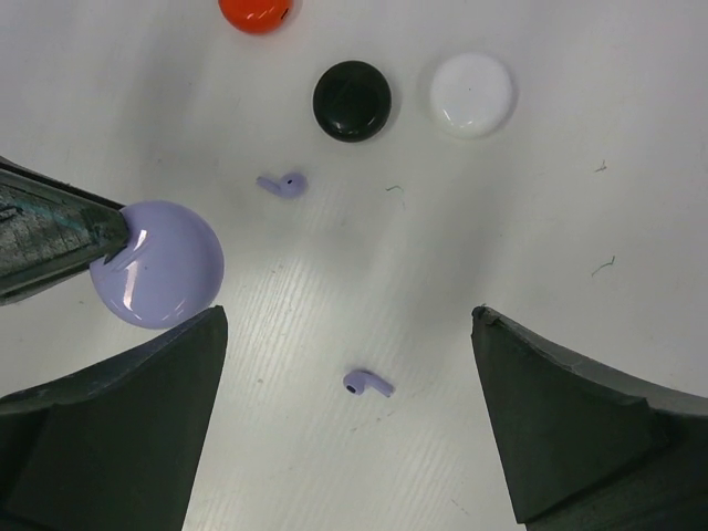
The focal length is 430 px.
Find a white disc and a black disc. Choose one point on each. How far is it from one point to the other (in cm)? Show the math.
White disc: at (472, 89), depth ≈ 24.7 cm
Black disc: at (352, 93), depth ≈ 26.0 cm
Difference in the image plane ≈ 7.0 cm
Depth difference = 26.0 − 24.7 = 1.3 cm
Total distance = √(difference in the image plane² + depth difference²) = √(7.0² + 1.3²) = 7.1 cm
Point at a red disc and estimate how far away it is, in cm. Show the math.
Position in the image: (251, 16)
Opposite edges: (225, 17), (285, 17)
Span in pixels = 285 − 225 = 60 px
Actual span ≈ 3.9 cm
Depth = focal length × actual span / span in pixels = 430 × 3.9 / 60 = 27.9 cm
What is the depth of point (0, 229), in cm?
14.3
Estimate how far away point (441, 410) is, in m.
0.278
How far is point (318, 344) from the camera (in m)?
0.290
